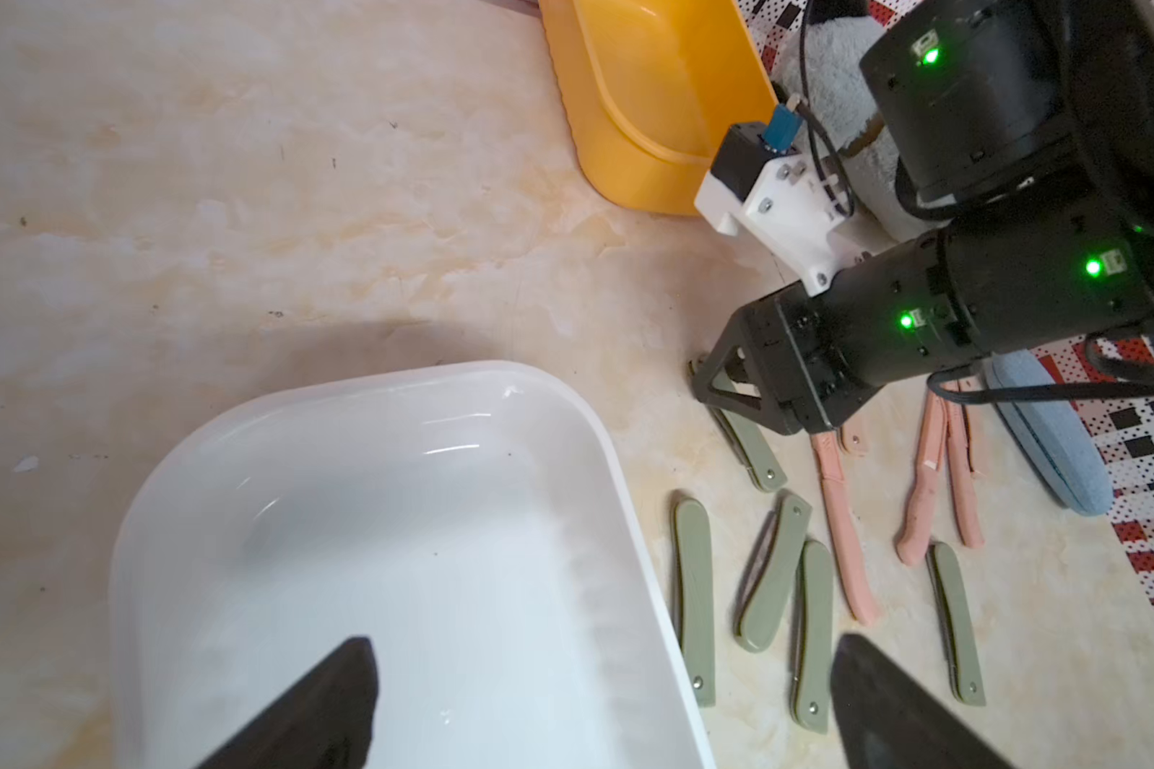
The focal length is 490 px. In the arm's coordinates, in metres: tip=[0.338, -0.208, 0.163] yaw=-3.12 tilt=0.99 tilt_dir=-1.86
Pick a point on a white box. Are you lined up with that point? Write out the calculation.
White box: at (389, 557)
Where the gripper would land if lowered straight down: (461, 649)
Gap right in the image ≈ -0.036 m
Gap up in the image ≈ 0.035 m
Image right, in the arm's axes = (cos(yaw), sin(yaw)) = (cos(-3.12), sin(-3.12)) = (-1.000, -0.022)
Image up, in the arm's axes = (-sin(yaw), cos(yaw)) = (0.022, -1.000)
Move = gap right * image right + gap up * image up = -0.036 * (-1.000, -0.022) + 0.035 * (0.022, -1.000) = (0.037, -0.034) m
New position = tip + move = (0.338, -0.208) + (0.037, -0.034) = (0.375, -0.242) m
Distance to move = sqrt(0.037^2 + (-0.034)^2) = 0.050 m
Lined up (within 0.02 m)? 0.050 >= 0.02, so no
